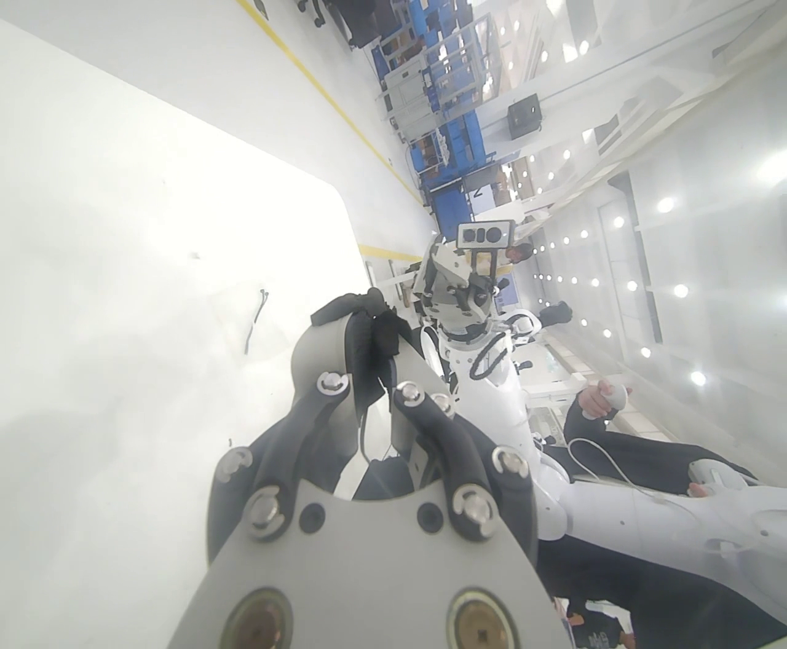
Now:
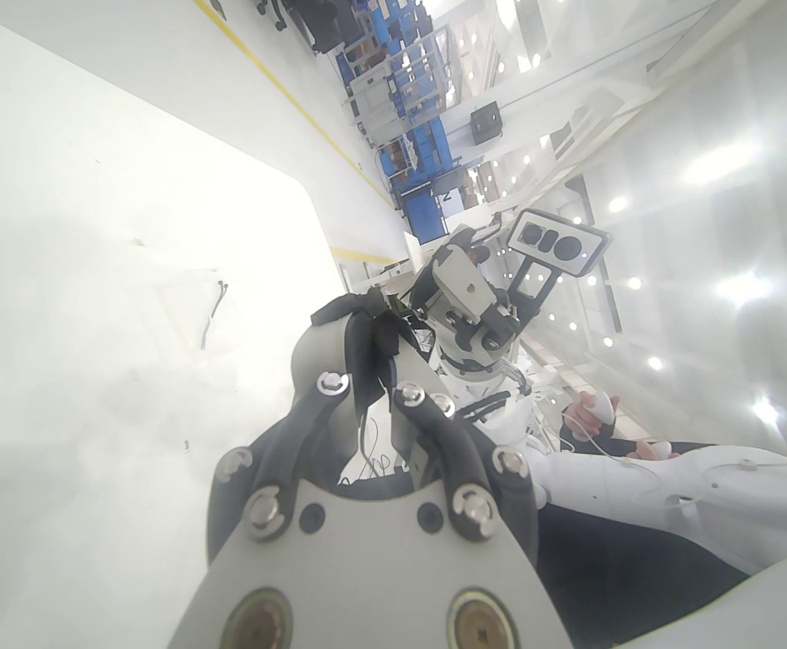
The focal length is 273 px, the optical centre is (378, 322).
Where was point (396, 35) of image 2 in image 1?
[434, 26]
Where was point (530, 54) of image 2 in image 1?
[577, 41]
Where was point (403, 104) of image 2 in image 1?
[437, 98]
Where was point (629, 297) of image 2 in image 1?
[674, 306]
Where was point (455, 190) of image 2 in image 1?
[487, 187]
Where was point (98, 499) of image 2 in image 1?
[160, 490]
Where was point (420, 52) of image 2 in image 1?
[458, 43]
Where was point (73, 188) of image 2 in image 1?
[144, 209]
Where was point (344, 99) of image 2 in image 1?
[377, 94]
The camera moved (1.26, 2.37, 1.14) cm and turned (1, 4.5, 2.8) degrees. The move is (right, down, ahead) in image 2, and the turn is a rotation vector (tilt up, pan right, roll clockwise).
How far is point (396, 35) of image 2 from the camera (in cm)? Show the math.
Same point in image 1: (434, 26)
Lens distortion: small
Corrected for the turn = (434, 26) rotated by (-1, -4.5, -2.8) degrees = (397, 37)
Disparity in y = 37 − 35 = 2 px, too small to triangulate
Depth by eye ≈ 423.2 cm
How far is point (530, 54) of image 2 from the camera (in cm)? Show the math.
Same point in image 1: (577, 41)
Lens distortion: small
Corrected for the turn = (577, 41) rotated by (-1, -4.5, -2.8) degrees = (530, 56)
Disparity in y = 56 − 54 = 2 px, too small to triangulate
Depth by eye ≈ 464.6 cm
